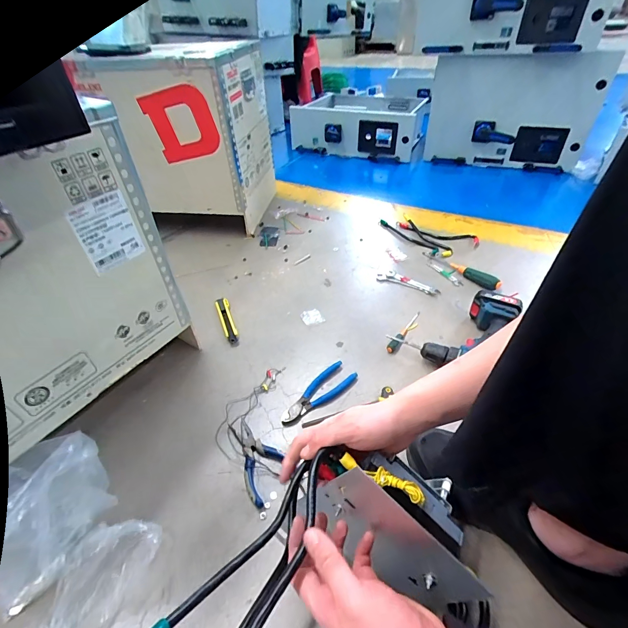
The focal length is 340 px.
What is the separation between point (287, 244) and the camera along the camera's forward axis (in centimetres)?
103.8

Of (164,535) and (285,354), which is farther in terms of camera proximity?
(285,354)

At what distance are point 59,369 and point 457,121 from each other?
1512 mm

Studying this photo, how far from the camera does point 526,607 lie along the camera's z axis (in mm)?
425

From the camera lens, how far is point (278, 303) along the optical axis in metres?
0.847

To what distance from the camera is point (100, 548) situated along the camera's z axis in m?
0.441

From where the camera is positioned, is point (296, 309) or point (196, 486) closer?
point (196, 486)

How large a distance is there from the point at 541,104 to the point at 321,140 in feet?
2.747

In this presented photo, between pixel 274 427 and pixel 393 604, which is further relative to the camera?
pixel 274 427

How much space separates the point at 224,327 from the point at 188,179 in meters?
0.487

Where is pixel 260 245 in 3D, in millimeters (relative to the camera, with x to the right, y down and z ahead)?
(-165, -210, 1057)

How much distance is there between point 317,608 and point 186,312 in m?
0.516

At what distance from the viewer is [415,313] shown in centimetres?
79.1

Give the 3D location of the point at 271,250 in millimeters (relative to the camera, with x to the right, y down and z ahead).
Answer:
(-127, -191, 1031)

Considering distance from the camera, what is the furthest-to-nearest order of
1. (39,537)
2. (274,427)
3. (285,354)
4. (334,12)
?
(334,12) > (285,354) > (274,427) > (39,537)

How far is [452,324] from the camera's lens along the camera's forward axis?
772 millimetres

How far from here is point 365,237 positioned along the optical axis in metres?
1.042

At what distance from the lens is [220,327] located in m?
0.804

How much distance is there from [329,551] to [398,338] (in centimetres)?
47.6

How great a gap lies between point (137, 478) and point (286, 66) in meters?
1.952

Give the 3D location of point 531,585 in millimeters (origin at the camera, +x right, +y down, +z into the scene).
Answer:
(275, 343, 435)

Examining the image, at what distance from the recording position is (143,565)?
461 millimetres

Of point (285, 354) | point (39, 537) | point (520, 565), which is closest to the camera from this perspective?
point (39, 537)
